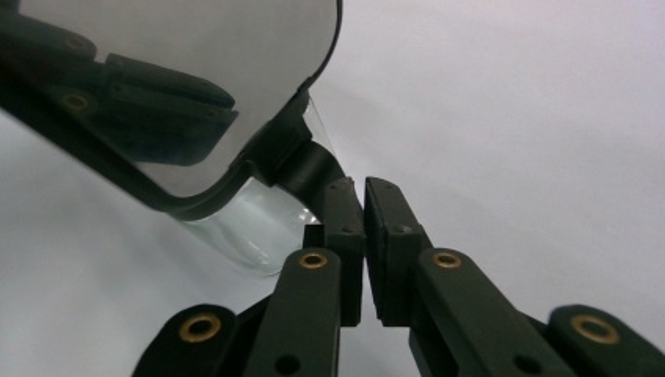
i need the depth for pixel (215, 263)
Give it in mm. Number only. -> 188
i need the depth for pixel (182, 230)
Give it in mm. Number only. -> 207
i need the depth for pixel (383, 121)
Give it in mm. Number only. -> 209
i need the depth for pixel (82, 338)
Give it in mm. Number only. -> 185
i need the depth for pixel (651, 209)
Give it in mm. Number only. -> 142
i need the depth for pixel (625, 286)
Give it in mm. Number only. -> 130
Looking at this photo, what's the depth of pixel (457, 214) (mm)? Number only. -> 164
